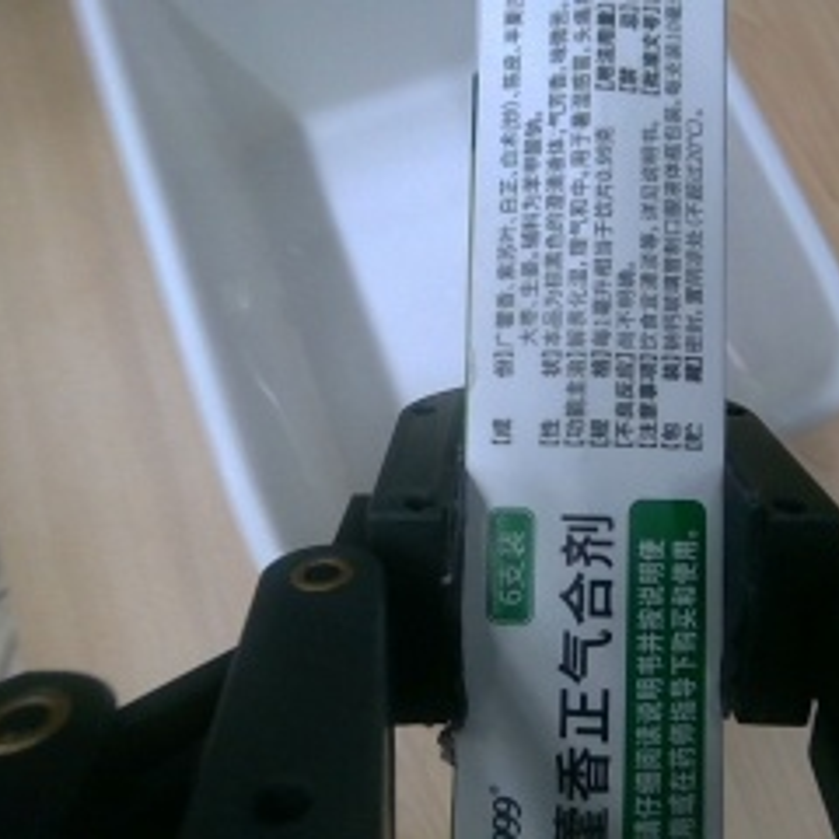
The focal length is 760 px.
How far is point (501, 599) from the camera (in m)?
0.09
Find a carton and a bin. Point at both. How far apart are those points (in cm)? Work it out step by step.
Carton: at (596, 263), depth ≈ 8.9 cm
Bin: at (284, 263), depth ≈ 33.8 cm
Difference across the image ≈ 11.7 cm
Depth difference = 33.8 - 8.9 = 24.9 cm
Total distance = sqrt(difference across the image^2 + depth difference^2) = sqrt(11.7^2 + 24.9^2) = 27.5 cm
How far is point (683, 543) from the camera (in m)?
0.09
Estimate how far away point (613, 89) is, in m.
0.09
